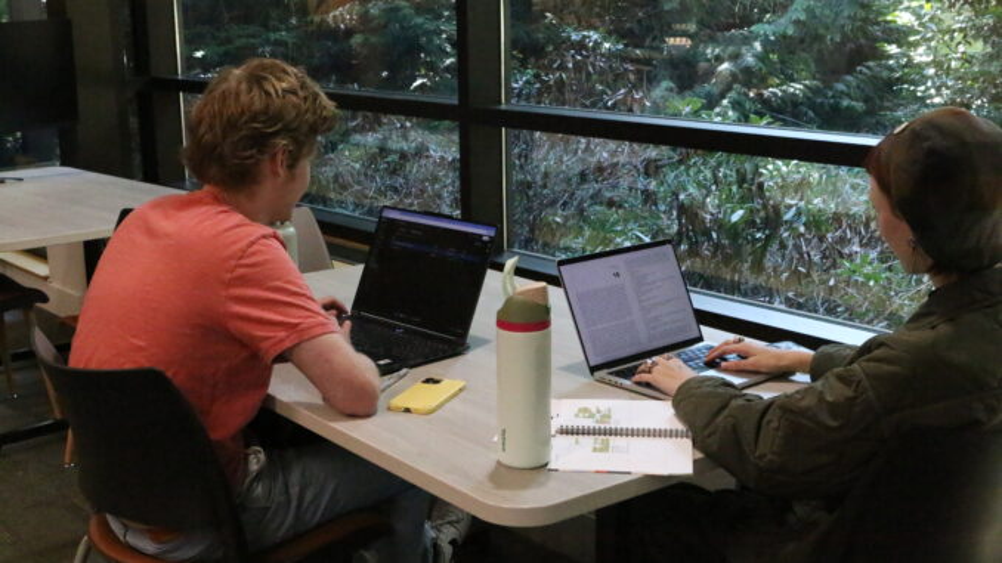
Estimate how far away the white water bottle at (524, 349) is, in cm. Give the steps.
Edge pixels: (516, 256), (515, 468)
Physical size ≈ 30.9 cm
Size in pixels = √((516 − 515)² + (468 − 256)²) = 212 px
Focal length ≈ 1200 px
Depth = focal length × physical size ÷ size in pixels = 1200 × 30.9 ÷ 212 = 174.9 cm
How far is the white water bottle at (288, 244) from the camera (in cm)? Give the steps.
Edge pixels: (279, 223), (299, 262)
Physical size ≈ 10.6 cm
Size in pixels = √((299 − 279)² + (262 − 223)²) = 44 px
Depth = focal length × physical size ÷ size in pixels = 1200 × 10.6 ÷ 44 = 289.1 cm
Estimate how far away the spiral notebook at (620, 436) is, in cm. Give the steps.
Edge pixels: (551, 433), (691, 439)
Physical size ≈ 22.4 cm
Size in pixels = √((691 − 551)² + (439 − 433)²) = 140 px
Depth = focal length × physical size ÷ size in pixels = 1200 × 22.4 ÷ 140 = 192.0 cm
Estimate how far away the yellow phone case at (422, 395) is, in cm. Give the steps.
Edge pixels: (387, 407), (465, 383)
Physical size ≈ 14.4 cm
Size in pixels = √((465 − 387)² + (407 − 383)²) = 82 px
Depth = focal length × physical size ÷ size in pixels = 1200 × 14.4 ÷ 82 = 210.7 cm
